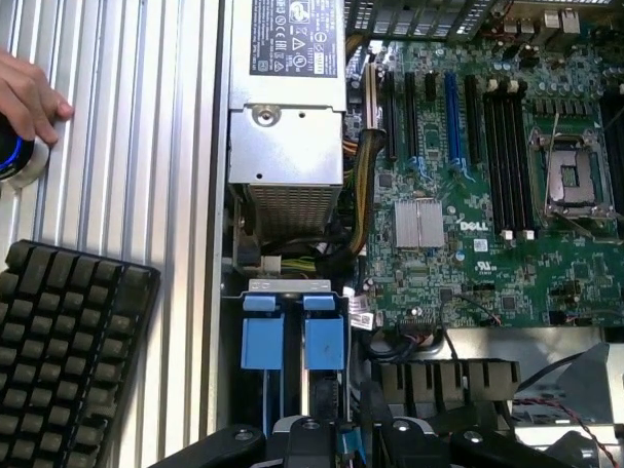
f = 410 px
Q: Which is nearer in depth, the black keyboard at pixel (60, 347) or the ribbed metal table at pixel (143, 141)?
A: The black keyboard.
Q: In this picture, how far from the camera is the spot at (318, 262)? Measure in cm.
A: 29.1 cm.
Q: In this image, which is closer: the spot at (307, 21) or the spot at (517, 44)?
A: The spot at (307, 21).
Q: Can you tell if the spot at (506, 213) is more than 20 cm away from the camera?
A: Yep.
